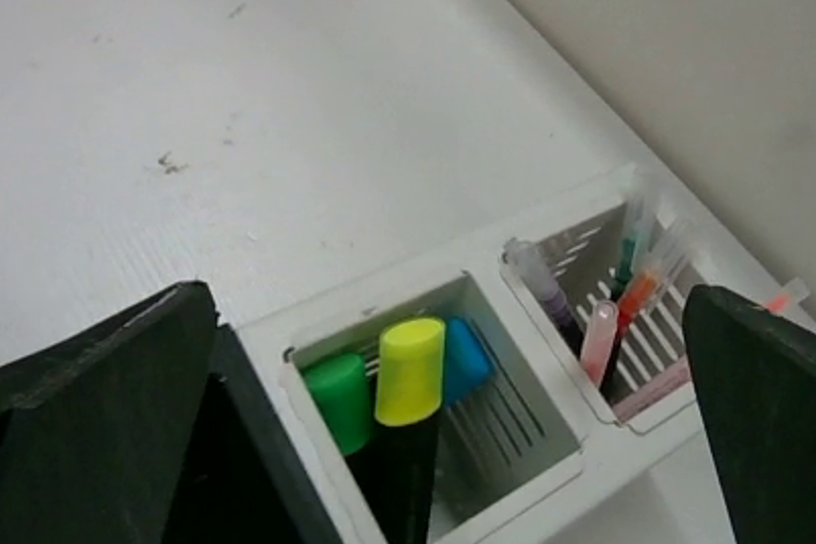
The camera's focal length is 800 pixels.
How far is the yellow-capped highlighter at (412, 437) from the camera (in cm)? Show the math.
Physical size ≈ 2.2 cm
Opposite edges: (375, 435), (436, 439)
Apparent size = sqrt((436 - 375)^2 + (439 - 435)^2) = 61 px
Depth = focal length * physical size / apparent size = 800 * 2.2 / 61 = 28.9 cm
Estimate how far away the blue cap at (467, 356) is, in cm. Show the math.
Physical size ≈ 2.6 cm
Opposite edges: (467, 323), (467, 394)
Apparent size = 394 - 323 = 71 px
Depth = focal length * physical size / apparent size = 800 * 2.6 / 71 = 29.3 cm
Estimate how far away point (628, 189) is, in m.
0.341
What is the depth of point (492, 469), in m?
0.331
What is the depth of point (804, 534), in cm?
9.9
